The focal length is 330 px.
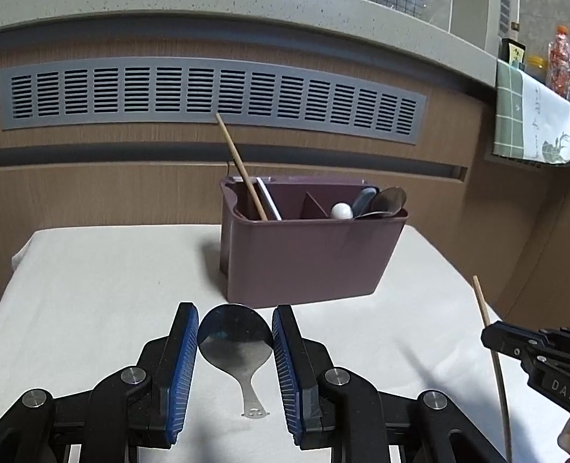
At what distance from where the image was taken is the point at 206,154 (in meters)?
0.407

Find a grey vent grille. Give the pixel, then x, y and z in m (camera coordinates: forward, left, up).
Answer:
(211,100), at (0.364, 0.084, 0.156)

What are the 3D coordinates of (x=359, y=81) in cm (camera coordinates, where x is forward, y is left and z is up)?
(40.8, -10.7, 20.0)

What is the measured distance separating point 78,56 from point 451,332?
21.00 inches

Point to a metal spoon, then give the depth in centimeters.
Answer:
(233, 347), 12.2 centimeters

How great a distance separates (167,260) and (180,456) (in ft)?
0.760

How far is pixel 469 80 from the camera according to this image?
458 millimetres

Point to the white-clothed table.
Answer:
(103,272)

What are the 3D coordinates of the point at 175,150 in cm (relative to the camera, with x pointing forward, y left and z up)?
(39.1, 13.5, 10.3)

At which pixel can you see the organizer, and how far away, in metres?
[308,255], 0.308 metres

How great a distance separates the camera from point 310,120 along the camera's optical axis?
41.6cm

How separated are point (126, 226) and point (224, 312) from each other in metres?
0.333

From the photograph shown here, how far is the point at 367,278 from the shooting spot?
1.175 ft

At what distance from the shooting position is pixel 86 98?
31.1 centimetres

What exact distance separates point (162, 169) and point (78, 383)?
0.900 ft

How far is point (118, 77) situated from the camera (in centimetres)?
31.4

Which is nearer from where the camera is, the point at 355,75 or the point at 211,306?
the point at 211,306

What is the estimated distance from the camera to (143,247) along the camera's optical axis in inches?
14.82

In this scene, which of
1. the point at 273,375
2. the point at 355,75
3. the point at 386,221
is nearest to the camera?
the point at 273,375

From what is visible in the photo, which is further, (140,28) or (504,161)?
(504,161)

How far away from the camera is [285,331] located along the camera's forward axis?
104mm
